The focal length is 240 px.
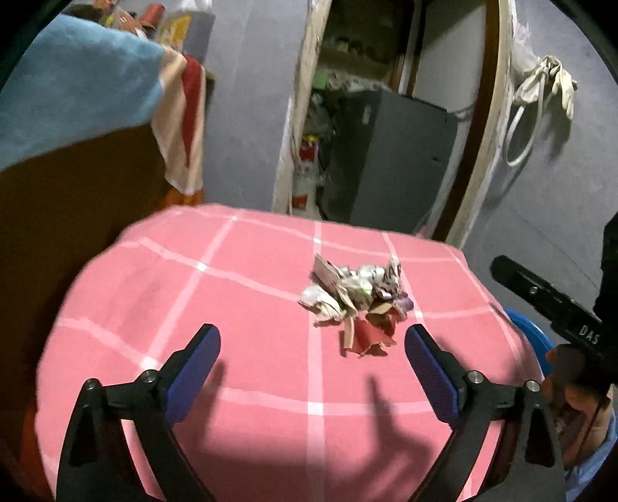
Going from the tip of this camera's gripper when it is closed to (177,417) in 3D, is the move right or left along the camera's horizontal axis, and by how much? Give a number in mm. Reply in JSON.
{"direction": "left", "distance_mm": 43}

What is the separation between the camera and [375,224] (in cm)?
116.7

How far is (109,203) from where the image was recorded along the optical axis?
194 millimetres

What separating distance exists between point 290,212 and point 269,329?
0.574m

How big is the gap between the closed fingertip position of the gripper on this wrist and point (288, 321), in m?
0.051

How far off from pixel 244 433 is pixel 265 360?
0.172ft

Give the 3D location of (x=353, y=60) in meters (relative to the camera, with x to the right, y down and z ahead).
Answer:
(0.337, -1.548, 1.329)

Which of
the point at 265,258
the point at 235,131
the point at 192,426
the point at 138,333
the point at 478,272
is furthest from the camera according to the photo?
the point at 478,272

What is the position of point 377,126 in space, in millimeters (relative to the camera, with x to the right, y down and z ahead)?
(286, -572, 869)

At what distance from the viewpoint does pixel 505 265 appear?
0.389ft

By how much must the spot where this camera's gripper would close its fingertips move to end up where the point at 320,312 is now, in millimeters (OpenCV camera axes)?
(9, 9, 63)

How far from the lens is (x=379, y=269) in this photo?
197 millimetres

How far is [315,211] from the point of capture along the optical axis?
1.610 m

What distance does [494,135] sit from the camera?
581 mm

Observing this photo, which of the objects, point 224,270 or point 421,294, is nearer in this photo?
point 224,270

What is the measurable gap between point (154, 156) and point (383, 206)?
3.385 feet

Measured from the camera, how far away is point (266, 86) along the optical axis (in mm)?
472

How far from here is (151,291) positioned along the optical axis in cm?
14.9

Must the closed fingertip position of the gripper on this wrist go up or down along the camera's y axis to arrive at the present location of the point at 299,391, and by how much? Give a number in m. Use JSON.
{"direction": "down", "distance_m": 0.044}

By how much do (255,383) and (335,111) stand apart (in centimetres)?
157.0

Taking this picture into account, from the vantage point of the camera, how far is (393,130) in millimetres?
886

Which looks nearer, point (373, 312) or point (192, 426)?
point (192, 426)

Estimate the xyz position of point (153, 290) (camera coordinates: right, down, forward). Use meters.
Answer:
(-0.119, 0.023, 0.151)

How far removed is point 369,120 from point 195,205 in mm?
842

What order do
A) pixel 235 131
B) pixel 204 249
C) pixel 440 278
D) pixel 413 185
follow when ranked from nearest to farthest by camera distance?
pixel 204 249 → pixel 440 278 → pixel 235 131 → pixel 413 185

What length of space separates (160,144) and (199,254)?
224 millimetres

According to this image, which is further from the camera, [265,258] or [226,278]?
[265,258]
